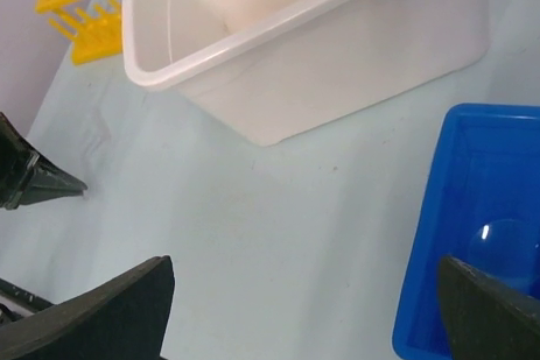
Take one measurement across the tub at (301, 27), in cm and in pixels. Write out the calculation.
Actual span ~ 33.4 cm
Edges: (123, 39), (488, 39)
Span in pixels = 488 - 123 = 365 px
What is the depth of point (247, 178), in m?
0.527
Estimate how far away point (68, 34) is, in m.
0.723
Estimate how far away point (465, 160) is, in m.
0.392
